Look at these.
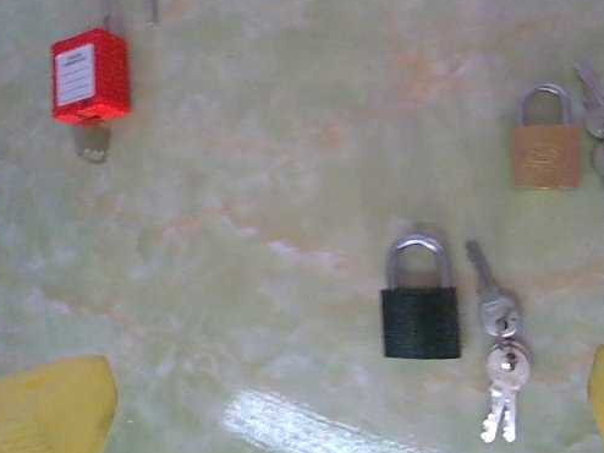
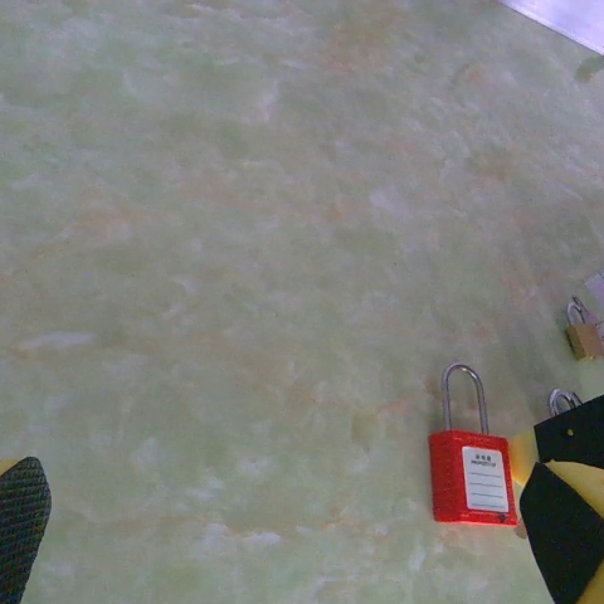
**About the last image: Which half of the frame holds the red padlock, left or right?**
right

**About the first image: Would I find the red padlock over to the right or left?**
left

